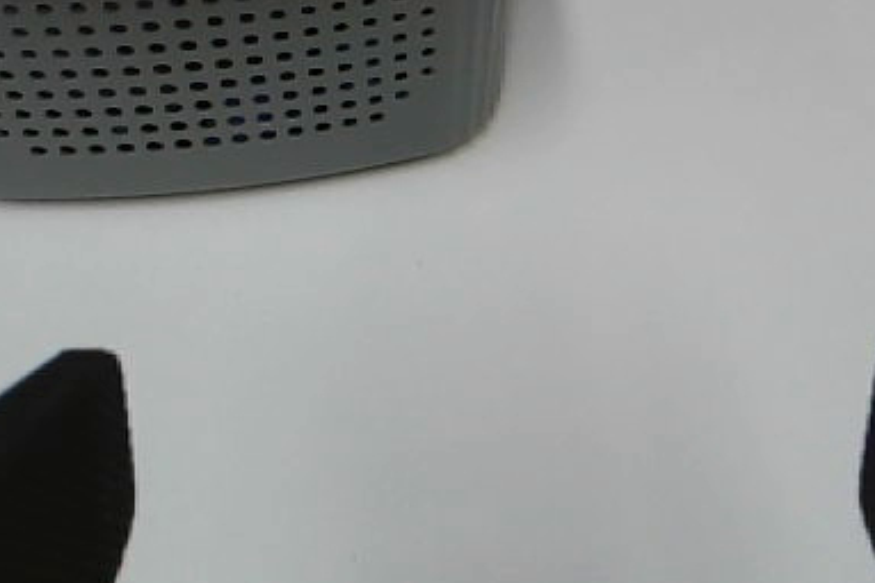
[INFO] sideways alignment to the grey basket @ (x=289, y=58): Left 6.9 cm.
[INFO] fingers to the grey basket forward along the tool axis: 27.9 cm.
